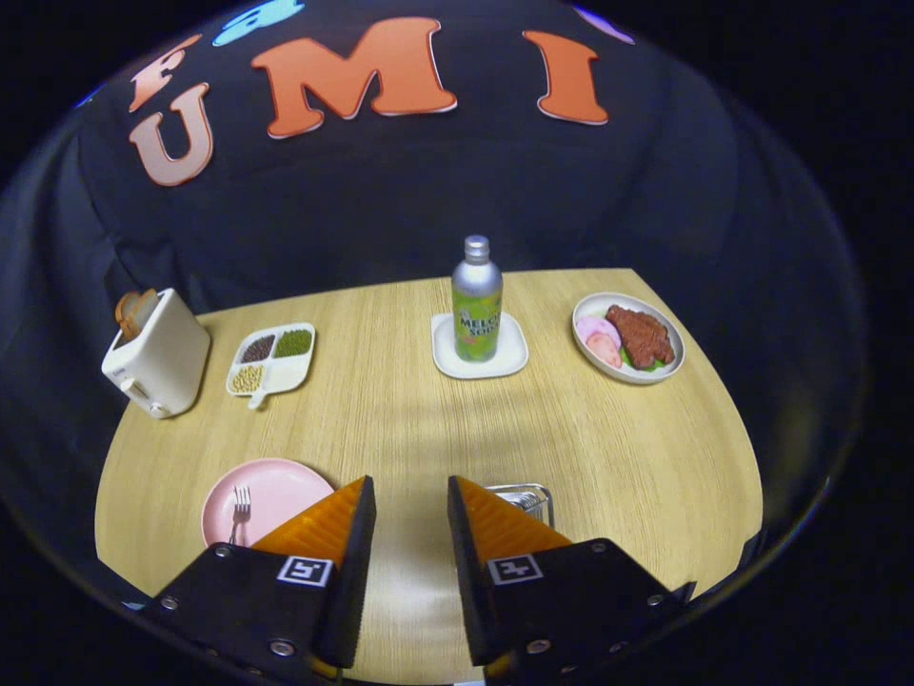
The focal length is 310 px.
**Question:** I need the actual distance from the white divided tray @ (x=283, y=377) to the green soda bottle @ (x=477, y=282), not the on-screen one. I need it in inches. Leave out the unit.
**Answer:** 13.0

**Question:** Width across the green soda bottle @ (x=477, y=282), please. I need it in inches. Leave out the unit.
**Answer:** 2.2

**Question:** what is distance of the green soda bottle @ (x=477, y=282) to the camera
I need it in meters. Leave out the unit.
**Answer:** 0.330

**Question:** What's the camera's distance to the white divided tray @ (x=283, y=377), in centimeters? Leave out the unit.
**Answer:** 45.9

